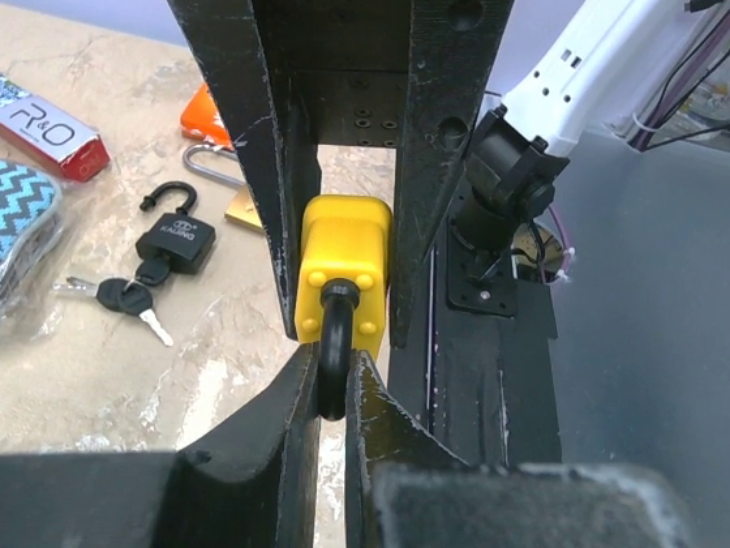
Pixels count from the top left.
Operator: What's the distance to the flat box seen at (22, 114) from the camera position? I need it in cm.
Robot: 48.1 cm, roughly.
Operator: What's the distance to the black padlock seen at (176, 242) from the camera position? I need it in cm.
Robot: 44.6 cm, roughly.
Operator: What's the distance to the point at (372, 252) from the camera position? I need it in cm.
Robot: 14.4 cm, roughly.
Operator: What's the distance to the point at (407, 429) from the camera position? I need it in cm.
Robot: 8.7 cm, roughly.
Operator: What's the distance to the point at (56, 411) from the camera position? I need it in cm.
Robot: 36.9 cm, roughly.
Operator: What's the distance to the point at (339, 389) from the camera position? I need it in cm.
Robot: 12.3 cm, roughly.
